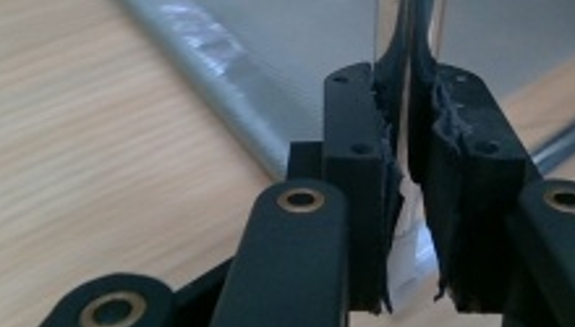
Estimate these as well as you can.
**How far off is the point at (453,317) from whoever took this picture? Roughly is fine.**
13 centimetres

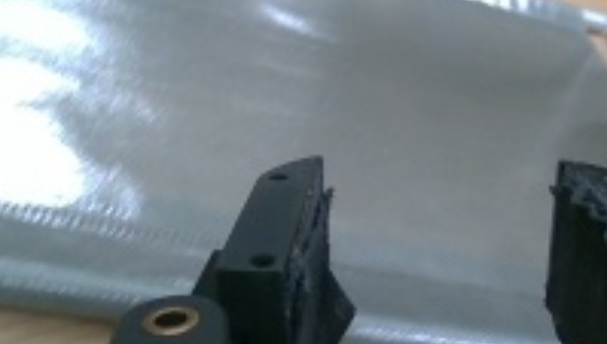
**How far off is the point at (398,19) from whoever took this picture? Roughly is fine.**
32 centimetres

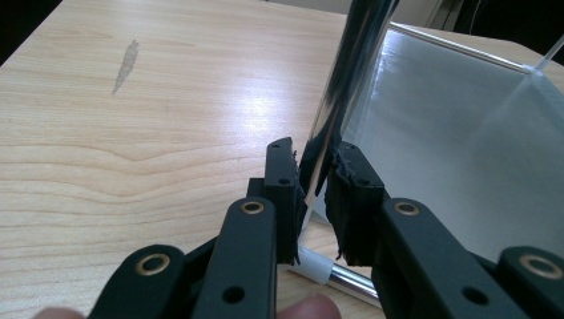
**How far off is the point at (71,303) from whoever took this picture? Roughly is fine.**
10 centimetres

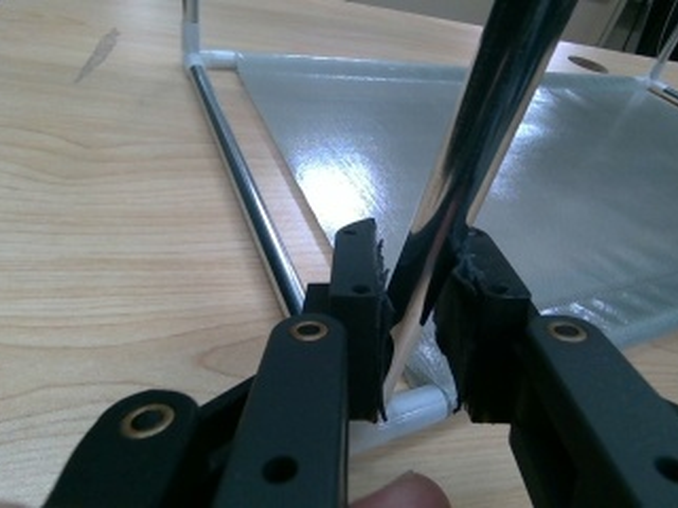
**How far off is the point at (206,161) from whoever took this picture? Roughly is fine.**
23 centimetres

